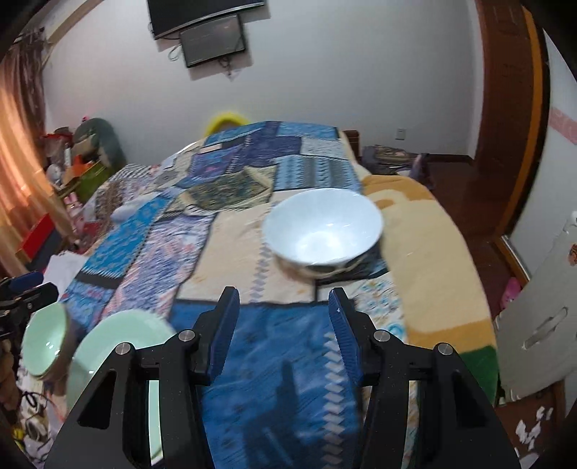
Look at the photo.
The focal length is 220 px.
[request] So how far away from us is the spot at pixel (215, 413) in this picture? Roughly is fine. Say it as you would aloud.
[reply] six inches
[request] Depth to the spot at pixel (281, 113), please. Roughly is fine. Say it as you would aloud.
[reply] fifty-two inches
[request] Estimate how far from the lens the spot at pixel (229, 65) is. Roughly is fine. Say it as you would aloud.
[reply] forty-two inches
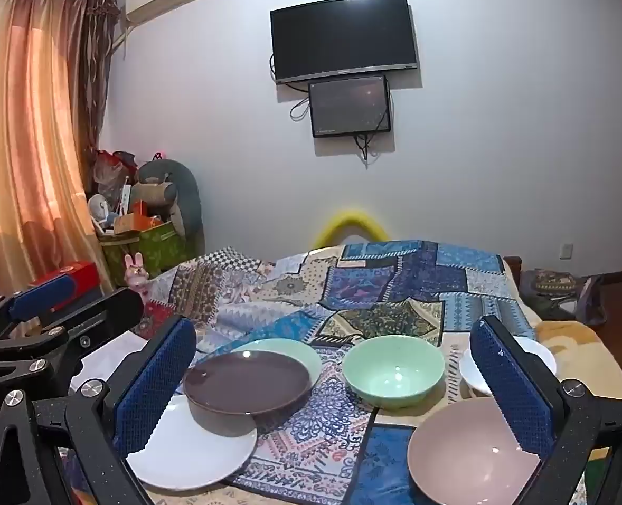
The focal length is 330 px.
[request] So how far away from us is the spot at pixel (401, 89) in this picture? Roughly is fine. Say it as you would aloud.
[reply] fifty-seven inches
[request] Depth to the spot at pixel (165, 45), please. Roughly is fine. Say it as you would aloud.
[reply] sixty-five inches
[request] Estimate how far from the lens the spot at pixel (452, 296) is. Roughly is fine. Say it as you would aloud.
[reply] twenty-seven inches
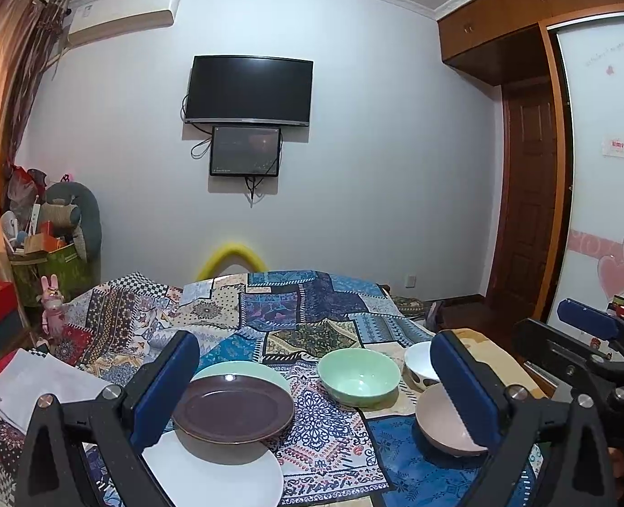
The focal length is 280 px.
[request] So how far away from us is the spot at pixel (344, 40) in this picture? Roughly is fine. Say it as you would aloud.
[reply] fifty-eight inches
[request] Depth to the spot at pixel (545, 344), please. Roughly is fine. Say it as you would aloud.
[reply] three inches
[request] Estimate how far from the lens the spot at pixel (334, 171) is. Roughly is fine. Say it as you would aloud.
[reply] sixty-six inches
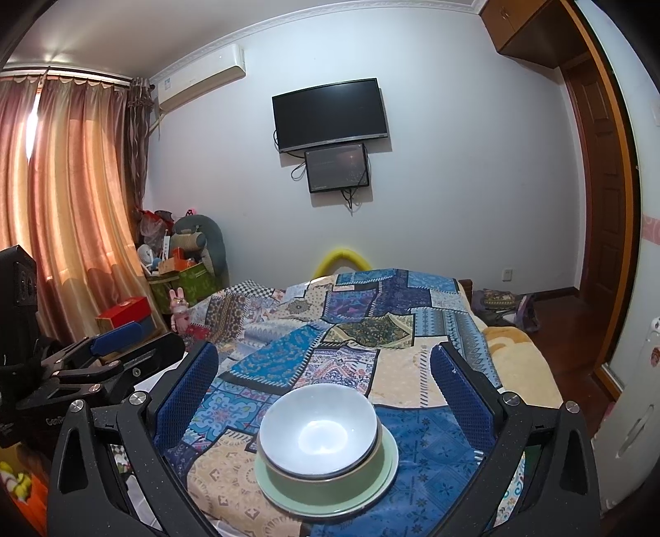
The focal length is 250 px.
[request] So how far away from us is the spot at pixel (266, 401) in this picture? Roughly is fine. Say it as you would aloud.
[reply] eighteen inches
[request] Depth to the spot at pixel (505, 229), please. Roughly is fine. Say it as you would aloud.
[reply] fifty-eight inches
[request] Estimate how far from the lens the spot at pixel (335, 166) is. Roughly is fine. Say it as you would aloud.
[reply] sixty inches
